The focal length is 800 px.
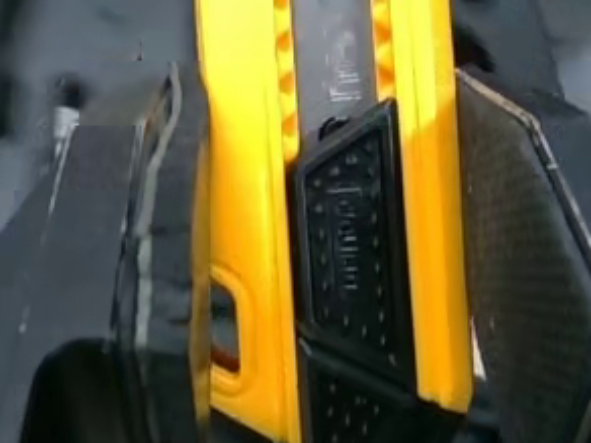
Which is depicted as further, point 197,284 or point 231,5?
point 231,5

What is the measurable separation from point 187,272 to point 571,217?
32mm

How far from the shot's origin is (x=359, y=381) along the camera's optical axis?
9.3 centimetres

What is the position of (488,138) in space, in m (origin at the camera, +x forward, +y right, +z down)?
(0.081, 0.020, -0.009)

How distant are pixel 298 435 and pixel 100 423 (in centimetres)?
3.8

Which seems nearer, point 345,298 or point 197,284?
point 197,284

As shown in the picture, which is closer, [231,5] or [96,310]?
[96,310]

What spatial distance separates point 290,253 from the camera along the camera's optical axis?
0.09m

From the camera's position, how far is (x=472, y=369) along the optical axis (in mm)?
91

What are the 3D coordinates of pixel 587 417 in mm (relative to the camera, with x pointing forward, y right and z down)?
(64, 23, 15)

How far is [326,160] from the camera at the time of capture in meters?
0.09

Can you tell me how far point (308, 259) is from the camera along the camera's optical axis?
0.306 feet

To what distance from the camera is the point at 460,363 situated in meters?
0.09

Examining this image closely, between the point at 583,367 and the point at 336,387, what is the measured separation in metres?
0.04

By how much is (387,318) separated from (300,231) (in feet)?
0.05

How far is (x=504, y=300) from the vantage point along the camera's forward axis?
0.253 feet

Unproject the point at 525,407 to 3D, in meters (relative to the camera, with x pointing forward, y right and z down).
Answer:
(0.073, 0.020, 0.016)

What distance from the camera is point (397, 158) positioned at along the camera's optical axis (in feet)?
0.30

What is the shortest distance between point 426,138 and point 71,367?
0.158ft

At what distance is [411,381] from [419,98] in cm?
3.2

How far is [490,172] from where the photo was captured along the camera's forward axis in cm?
8.1
